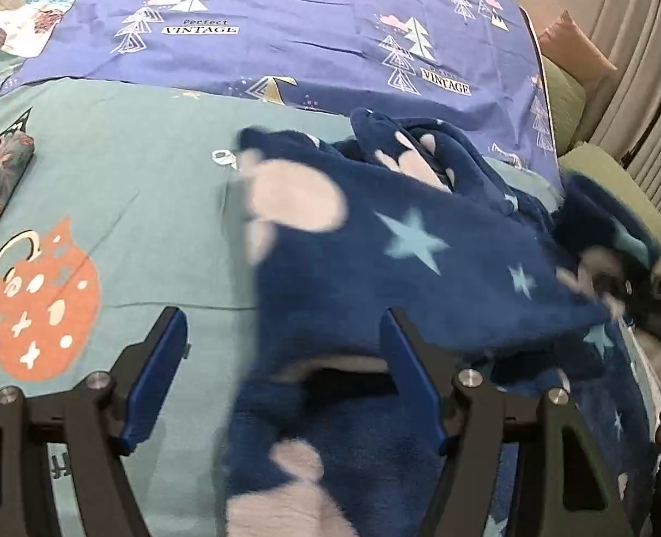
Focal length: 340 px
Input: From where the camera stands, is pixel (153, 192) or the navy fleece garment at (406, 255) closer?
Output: navy fleece garment at (406, 255)
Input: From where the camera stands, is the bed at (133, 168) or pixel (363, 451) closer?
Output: pixel (363, 451)
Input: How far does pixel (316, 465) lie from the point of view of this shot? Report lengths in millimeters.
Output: 118
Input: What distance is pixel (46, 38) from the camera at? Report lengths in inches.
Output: 15.9
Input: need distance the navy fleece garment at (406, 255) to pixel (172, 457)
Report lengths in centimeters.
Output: 15.5
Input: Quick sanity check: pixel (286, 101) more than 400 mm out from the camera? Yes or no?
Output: yes
